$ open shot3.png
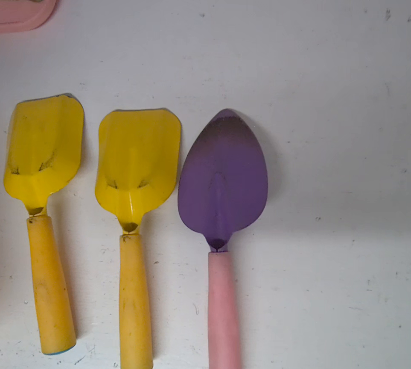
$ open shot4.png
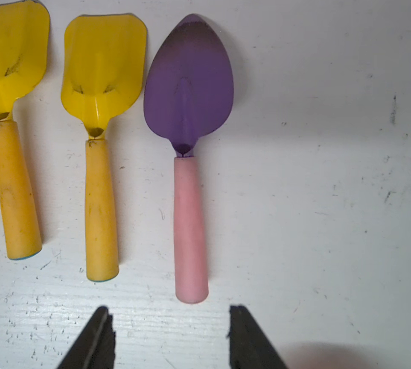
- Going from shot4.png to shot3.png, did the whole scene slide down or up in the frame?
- Down.
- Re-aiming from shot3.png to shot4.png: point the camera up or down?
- Down.
